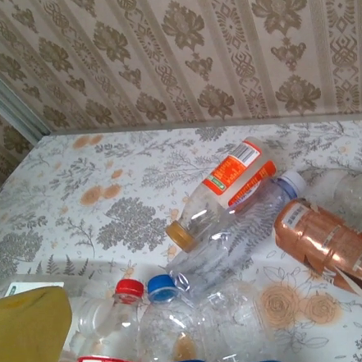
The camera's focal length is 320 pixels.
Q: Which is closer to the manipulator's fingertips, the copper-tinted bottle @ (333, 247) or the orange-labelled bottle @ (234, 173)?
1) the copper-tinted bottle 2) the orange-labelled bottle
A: 1
